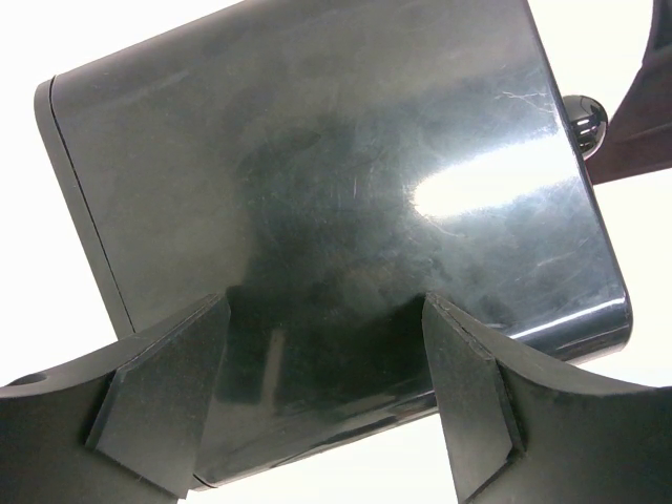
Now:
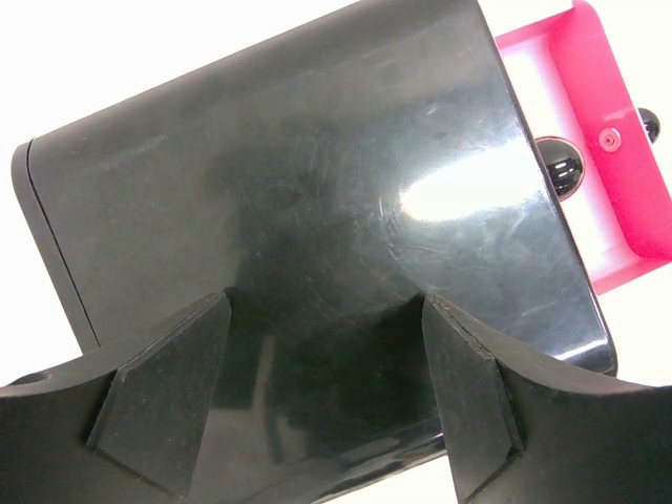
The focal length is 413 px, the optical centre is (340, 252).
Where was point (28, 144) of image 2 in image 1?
[51, 80]
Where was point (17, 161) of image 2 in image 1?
[40, 95]
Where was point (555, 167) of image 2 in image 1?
[577, 124]
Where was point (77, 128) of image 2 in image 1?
[99, 64]
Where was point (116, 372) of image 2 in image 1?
on the gripper
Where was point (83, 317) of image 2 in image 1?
[100, 250]
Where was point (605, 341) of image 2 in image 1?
[622, 300]
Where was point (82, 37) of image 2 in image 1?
out of view
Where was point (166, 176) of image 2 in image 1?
[186, 113]
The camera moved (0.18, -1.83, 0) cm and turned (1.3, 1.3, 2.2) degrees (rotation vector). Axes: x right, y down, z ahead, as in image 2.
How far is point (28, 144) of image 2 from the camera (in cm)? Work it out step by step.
Same point in image 1: (51, 80)
Lens distortion: small
With the camera's turn undone = (51, 80) rotated by (-1.3, -1.3, -2.2) degrees = (33, 100)
Parallax in y = 100 - 144 = -44 px
Pixels from centre = 100 - 252 = -152 px
Depth = (focal length * move down - pixels from centre * move ahead) / parallax = (413 * (-1.83) - (-152) * 0) / (-44) = (-755.79 - 0) / (-44) = -755.79 / (-44) = 17.2 cm
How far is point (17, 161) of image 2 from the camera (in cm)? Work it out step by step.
Same point in image 1: (40, 95)
Lens distortion: small
With the camera's turn undone = (40, 95) rotated by (-1.3, -1.3, -2.2) degrees = (22, 115)
Parallax in y = 115 - 161 = -46 px
Pixels from centre = 115 - 252 = -137 px
Depth = (focal length * move down - pixels from centre * move ahead) / parallax = (413 * (-1.83) - (-137) * 0) / (-46) = (-755.79 - 0) / (-46) = -755.79 / (-46) = 16.4 cm
